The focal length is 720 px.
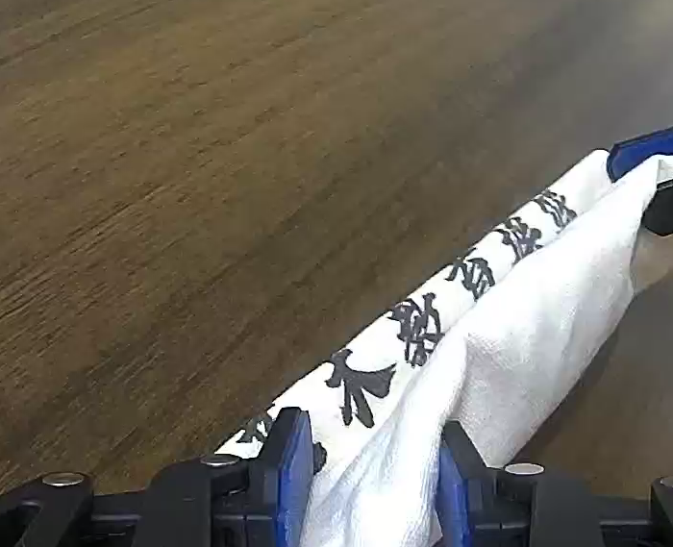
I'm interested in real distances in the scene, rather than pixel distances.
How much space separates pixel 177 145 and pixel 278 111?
39mm

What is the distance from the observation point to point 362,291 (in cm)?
21.9

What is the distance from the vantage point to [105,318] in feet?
0.56

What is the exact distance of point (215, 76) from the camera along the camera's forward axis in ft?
0.69

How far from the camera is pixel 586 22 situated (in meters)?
0.36

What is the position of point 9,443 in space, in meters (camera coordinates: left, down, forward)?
(0.075, 0.039, 0.149)

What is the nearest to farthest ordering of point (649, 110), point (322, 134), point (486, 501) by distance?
1. point (486, 501)
2. point (322, 134)
3. point (649, 110)

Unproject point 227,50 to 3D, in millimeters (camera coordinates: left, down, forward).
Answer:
(35, -70, 217)

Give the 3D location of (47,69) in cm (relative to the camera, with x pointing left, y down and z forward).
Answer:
(8.0, -5.5, 18.0)

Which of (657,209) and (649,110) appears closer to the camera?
(657,209)

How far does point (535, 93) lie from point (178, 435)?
224 mm

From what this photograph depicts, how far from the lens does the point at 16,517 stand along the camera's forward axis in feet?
0.27

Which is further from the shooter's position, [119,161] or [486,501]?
[119,161]

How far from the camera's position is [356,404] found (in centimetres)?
18.9

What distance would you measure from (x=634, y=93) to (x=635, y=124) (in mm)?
24

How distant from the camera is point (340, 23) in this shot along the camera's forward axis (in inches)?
9.87

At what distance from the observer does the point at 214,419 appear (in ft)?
0.59

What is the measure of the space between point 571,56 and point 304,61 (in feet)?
0.57

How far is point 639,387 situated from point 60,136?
248 mm

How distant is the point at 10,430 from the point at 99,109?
0.293 ft

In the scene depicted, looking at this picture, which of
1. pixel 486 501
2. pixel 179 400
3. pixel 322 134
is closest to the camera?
pixel 486 501

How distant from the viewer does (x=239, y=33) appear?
0.729ft

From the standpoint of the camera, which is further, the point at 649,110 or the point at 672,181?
the point at 649,110
